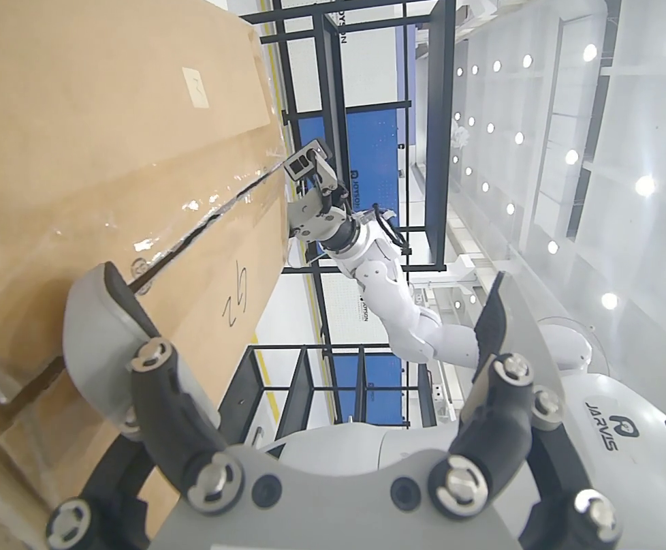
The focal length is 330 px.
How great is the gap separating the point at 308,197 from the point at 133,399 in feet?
1.20

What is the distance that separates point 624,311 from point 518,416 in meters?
5.37

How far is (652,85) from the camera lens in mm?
3102

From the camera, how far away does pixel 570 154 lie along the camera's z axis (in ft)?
13.53

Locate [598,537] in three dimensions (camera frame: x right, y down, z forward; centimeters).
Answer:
(4.8, 4.8, 5.5)

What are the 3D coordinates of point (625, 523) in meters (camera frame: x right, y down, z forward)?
(0.322, 0.275, 0.330)

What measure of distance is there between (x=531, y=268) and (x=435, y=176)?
4993mm

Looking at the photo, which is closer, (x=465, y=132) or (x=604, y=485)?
(x=604, y=485)

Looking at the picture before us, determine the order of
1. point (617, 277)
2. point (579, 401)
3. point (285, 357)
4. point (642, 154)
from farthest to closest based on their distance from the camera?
point (617, 277)
point (642, 154)
point (285, 357)
point (579, 401)

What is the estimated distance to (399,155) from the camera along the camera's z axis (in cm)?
305.2

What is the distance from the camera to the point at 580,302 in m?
4.50

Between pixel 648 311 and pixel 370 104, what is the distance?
407.1 centimetres

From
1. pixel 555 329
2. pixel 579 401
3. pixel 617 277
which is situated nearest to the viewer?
pixel 579 401

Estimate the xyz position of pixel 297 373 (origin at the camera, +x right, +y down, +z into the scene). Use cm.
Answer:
(-18.4, 51.7, 172.7)

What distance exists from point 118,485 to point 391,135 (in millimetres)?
3174

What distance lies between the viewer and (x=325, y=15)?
84.4 centimetres

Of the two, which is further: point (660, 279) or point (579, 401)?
point (660, 279)

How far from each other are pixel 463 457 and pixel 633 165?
16.528 ft

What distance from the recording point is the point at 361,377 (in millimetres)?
1727

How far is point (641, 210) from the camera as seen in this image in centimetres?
353.3

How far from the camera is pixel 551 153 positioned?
439.3 cm

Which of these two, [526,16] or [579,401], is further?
[526,16]

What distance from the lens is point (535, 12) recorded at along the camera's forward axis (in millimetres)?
4008
